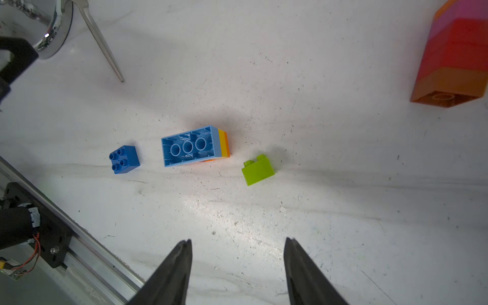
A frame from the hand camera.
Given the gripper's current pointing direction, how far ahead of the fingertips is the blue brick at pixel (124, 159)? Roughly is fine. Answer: 157 mm
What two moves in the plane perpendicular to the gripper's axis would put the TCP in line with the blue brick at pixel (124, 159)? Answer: 168 mm to the left; 33 mm down
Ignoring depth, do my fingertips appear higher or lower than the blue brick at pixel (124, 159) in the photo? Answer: lower
